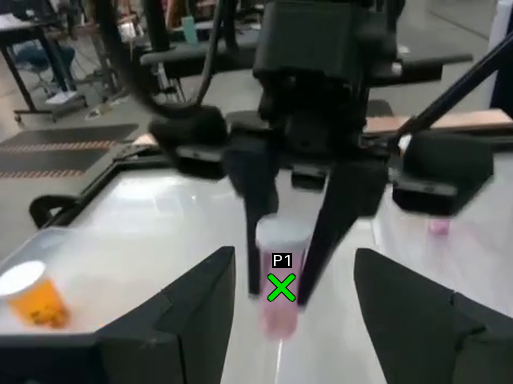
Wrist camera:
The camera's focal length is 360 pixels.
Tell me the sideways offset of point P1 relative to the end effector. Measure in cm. Approximately 0.2 centimeters to the left.
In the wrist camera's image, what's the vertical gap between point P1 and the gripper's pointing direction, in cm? It's 4.5 centimeters down.
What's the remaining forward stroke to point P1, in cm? 5.4 centimeters more.
